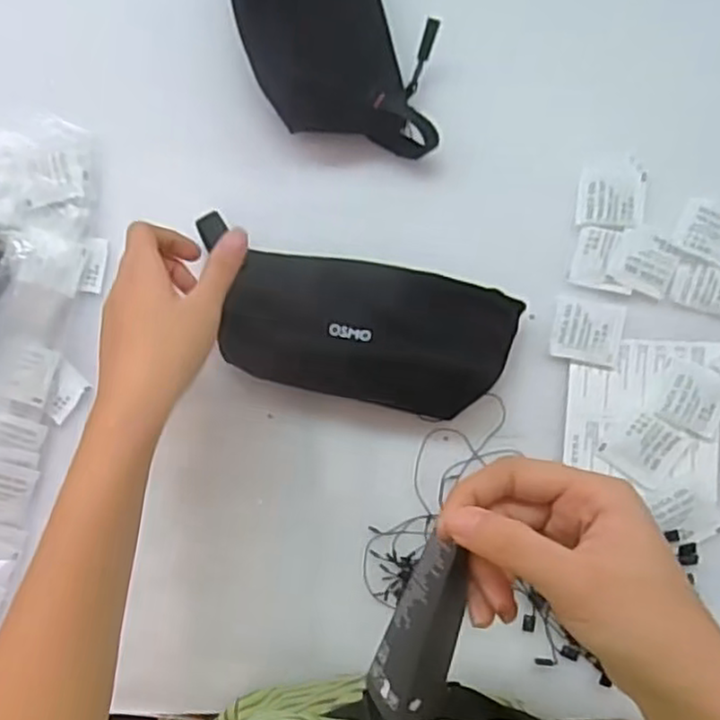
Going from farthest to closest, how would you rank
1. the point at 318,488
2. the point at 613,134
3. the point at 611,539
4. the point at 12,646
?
the point at 613,134
the point at 318,488
the point at 12,646
the point at 611,539

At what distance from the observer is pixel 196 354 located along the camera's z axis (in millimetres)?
389

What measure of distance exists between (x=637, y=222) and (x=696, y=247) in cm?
3.8

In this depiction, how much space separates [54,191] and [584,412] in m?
0.390

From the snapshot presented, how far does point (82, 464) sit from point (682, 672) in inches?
11.41

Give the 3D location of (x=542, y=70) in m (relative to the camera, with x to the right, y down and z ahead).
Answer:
(0.114, -0.181, 0.520)

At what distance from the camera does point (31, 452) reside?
46.9 centimetres

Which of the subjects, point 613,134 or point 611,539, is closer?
point 611,539

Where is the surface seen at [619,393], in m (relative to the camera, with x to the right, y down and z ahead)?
(0.160, 0.025, 0.466)

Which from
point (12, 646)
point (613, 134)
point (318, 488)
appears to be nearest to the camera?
point (12, 646)

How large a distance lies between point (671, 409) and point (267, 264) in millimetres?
267

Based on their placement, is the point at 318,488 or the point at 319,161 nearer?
the point at 318,488

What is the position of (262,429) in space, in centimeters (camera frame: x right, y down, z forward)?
(-6.7, 4.9, 46.9)

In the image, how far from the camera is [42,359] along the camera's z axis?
478 millimetres

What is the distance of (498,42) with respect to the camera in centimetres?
52.5

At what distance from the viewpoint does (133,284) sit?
1.290 ft

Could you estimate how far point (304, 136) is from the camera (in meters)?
0.524

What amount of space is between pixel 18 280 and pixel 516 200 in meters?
0.337

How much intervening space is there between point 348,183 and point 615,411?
23.7cm

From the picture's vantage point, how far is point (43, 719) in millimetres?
302

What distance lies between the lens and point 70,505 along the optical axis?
342mm

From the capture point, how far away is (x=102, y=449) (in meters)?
0.353
